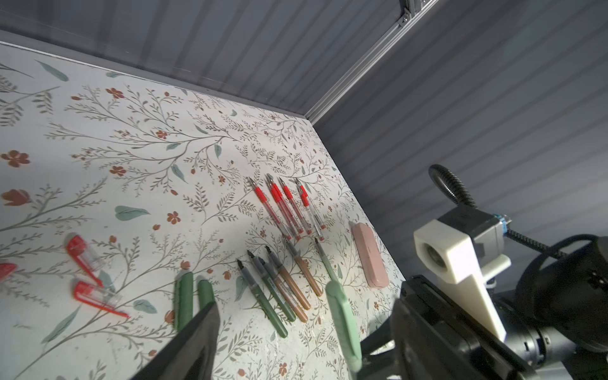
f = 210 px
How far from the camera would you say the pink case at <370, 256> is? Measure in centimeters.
around 55.9 cm
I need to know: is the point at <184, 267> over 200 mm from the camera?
yep
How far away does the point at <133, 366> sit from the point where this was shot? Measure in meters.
around 0.190 m
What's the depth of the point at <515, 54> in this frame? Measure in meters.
around 0.563 m
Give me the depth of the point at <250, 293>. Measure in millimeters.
around 305 mm
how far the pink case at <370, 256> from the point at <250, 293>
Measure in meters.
around 0.358 m
